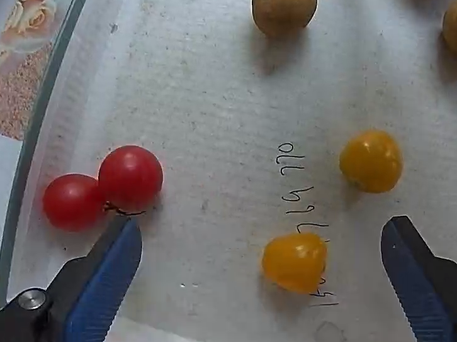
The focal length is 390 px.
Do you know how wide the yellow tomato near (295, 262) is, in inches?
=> About 0.8 inches.
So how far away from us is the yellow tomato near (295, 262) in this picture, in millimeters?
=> About 116 millimeters.
